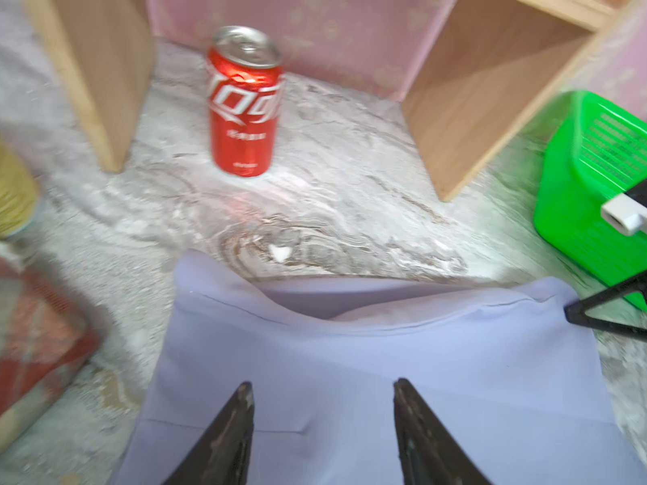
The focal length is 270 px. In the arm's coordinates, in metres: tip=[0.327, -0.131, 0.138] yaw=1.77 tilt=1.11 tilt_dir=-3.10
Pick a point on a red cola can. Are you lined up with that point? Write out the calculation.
Red cola can: pixel (244, 56)
Spot straight below the gripper: (274, 417)
Offset right in the picture ~ -0.063 m
Offset up in the picture ~ 0.215 m
Picture right, in the arm's axes = (cos(yaw), sin(yaw)) = (cos(1.77), sin(1.77)) = (-0.198, 0.980)
Picture up, in the arm's axes = (-sin(yaw), cos(yaw)) = (-0.980, -0.198)
Move = offset right * picture right + offset up * picture up = -0.063 * (-0.198, 0.980) + 0.215 * (-0.980, -0.198) = (-0.198, -0.104) m
New position = tip + move = (0.327, -0.131) + (-0.198, -0.104) = (0.129, -0.235) m
Length of the move = sqrt((-0.198)**2 + (-0.104)**2) = 0.224 m
Lined up (within 0.02 m)? 0.224 >= 0.02, so no
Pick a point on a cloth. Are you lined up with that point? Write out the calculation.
Cloth: pixel (500, 364)
Spot straight below the gripper: (274, 417)
Offset right in the picture ~ 0.210 m
Offset up in the picture ~ 0.042 m
Picture right, in the arm's axes = (cos(yaw), sin(yaw)) = (cos(1.77), sin(1.77)) = (-0.198, 0.980)
Picture up, in the arm's axes = (-sin(yaw), cos(yaw)) = (-0.980, -0.198)
Move = offset right * picture right + offset up * picture up = 0.210 * (-0.198, 0.980) + 0.042 * (-0.980, -0.198) = (-0.083, 0.197) m
New position = tip + move = (0.327, -0.131) + (-0.083, 0.197) = (0.244, 0.066) m
Length of the move = sqrt((-0.083)**2 + 0.197**2) = 0.214 m
Lined up (within 0.02 m)? 0.214 >= 0.02, so no
